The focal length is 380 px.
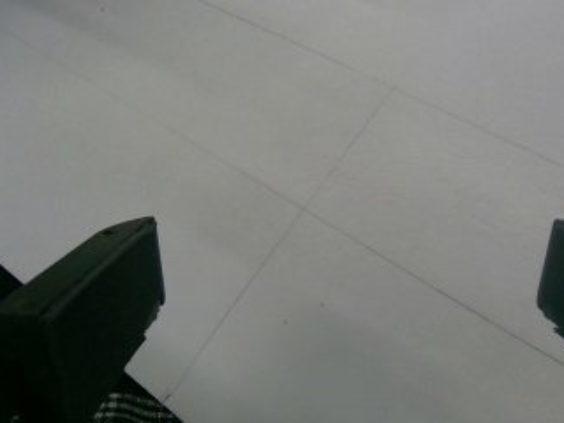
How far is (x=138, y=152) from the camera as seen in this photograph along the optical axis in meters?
0.23

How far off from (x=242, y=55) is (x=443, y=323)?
19.5 cm

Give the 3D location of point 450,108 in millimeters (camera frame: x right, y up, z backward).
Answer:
(96, 59, -210)

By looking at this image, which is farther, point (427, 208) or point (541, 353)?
point (427, 208)

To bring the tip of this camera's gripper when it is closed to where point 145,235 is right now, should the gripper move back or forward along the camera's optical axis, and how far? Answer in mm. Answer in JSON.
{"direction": "back", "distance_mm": 24}

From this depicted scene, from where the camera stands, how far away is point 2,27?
0.28 meters

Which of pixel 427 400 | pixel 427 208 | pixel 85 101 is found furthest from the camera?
pixel 85 101

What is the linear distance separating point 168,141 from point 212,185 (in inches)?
1.62

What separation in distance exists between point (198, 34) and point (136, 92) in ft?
0.19

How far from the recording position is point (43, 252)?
20.9 cm

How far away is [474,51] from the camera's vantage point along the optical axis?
224 millimetres

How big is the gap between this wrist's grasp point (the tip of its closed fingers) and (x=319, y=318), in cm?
7.8

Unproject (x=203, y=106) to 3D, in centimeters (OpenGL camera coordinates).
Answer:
(-4.6, 6.3, -23.3)

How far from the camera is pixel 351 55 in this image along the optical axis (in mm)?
235

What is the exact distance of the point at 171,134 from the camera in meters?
0.23

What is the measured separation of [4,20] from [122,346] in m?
0.31

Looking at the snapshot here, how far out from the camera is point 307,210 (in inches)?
7.80

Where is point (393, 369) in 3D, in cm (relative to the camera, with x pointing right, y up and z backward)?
(4.9, -6.9, -16.3)

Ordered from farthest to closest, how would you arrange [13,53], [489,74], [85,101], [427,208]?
[13,53]
[85,101]
[489,74]
[427,208]

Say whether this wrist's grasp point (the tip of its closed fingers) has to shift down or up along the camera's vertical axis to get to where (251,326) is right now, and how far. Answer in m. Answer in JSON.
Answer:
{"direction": "down", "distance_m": 0.047}

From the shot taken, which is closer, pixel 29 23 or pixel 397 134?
pixel 397 134

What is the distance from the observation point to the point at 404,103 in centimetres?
21.6

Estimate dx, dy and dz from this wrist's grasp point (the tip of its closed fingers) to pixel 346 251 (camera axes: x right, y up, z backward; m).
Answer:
(0.014, -0.013, -0.076)

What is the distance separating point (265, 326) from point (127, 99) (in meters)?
0.16

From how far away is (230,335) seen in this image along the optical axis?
0.587 feet

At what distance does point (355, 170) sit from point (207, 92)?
104 mm

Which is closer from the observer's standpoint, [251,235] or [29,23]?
[251,235]
